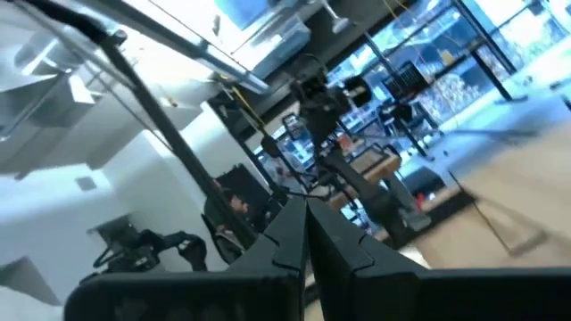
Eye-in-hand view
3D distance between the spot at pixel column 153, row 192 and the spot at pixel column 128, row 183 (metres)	0.4
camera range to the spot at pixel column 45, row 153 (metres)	3.5
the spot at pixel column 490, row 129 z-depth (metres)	3.7
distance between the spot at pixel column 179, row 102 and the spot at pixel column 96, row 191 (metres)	1.8
